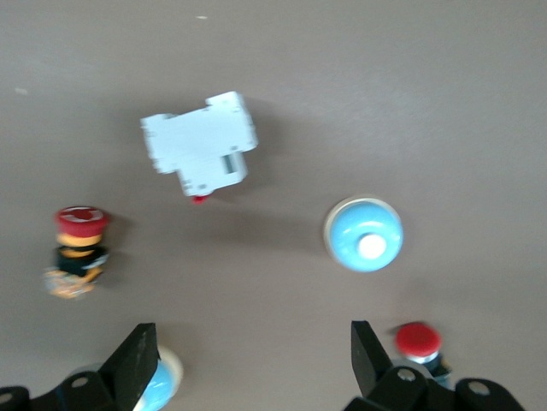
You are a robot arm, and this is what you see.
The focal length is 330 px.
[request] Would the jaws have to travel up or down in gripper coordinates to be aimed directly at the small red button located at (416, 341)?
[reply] down
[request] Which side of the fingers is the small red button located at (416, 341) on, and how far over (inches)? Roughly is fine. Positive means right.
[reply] +5
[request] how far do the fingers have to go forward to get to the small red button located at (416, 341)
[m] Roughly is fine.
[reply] 0.12
